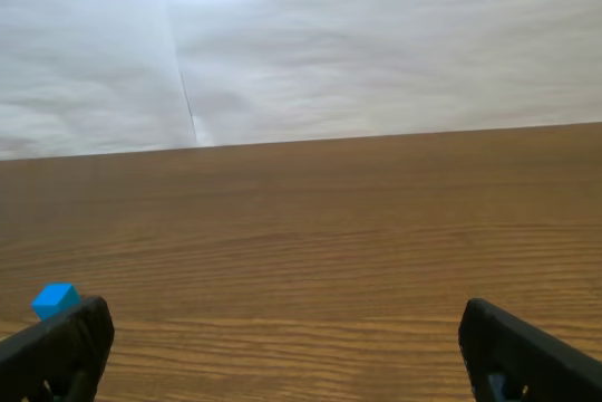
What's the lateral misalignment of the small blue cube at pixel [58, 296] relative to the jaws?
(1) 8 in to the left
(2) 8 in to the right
1
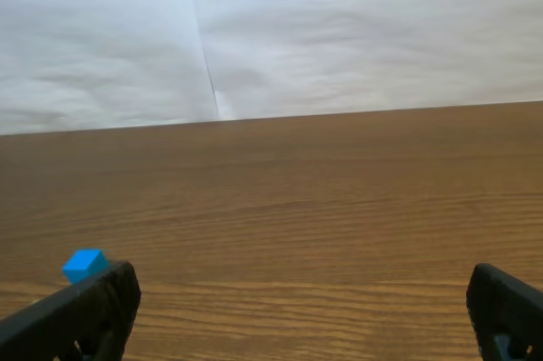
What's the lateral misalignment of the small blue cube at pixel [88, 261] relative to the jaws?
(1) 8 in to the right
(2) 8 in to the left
2
